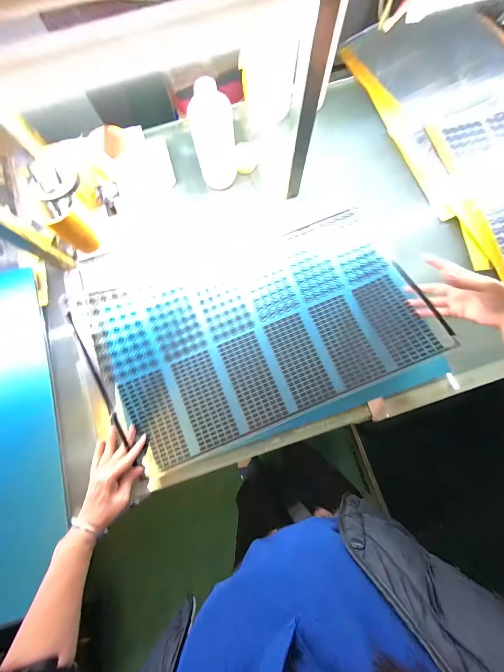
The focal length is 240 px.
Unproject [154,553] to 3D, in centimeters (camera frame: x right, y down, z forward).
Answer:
(-46.2, 103.3, 111.9)

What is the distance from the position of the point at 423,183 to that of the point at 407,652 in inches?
28.93

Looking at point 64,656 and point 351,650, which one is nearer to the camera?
point 351,650

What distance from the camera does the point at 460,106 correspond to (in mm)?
569

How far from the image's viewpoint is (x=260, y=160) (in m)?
0.53

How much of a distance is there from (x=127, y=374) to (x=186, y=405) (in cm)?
12.4

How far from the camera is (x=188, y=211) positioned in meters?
0.54

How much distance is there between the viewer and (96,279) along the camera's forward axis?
0.51 meters

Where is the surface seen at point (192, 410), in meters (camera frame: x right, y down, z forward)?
(-0.114, 0.144, 0.451)

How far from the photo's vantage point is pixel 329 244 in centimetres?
50.8

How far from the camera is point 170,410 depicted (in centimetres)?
45.0

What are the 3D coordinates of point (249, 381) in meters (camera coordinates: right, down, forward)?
(-0.004, 0.089, 0.457)

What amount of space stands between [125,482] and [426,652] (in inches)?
16.72

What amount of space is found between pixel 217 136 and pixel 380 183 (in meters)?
0.38

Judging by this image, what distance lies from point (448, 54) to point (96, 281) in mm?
1019

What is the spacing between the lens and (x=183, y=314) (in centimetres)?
48.1

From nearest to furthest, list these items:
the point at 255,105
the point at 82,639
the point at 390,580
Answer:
the point at 390,580
the point at 255,105
the point at 82,639

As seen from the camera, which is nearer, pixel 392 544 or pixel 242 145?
pixel 392 544

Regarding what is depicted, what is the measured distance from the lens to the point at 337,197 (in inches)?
21.96

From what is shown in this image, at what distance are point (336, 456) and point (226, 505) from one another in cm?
65.1

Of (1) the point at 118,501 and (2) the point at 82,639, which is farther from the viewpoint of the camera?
(2) the point at 82,639

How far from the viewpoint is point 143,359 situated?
45.3 centimetres

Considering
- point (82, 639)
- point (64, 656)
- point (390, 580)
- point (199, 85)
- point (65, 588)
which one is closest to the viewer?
point (390, 580)
